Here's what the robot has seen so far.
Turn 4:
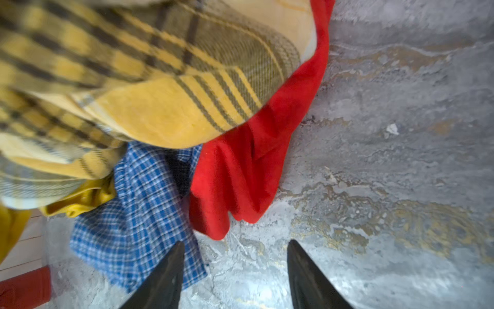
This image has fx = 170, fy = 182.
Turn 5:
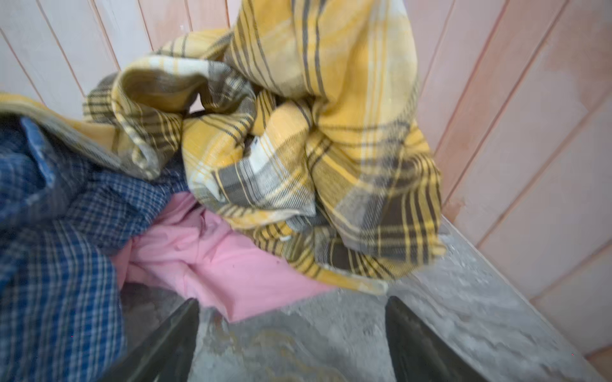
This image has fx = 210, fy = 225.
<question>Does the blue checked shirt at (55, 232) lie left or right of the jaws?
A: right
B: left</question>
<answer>B</answer>
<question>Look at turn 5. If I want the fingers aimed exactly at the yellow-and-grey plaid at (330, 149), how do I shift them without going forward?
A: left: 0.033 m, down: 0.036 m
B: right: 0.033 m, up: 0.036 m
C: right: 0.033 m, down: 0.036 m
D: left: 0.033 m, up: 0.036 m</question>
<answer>B</answer>
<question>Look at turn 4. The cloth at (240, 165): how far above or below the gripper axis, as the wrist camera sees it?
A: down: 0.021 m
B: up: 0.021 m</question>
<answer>B</answer>
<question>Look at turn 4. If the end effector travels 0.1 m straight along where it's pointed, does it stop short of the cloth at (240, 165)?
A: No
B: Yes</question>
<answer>A</answer>
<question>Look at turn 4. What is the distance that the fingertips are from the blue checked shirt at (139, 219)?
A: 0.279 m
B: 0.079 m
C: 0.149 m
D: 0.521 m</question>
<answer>B</answer>
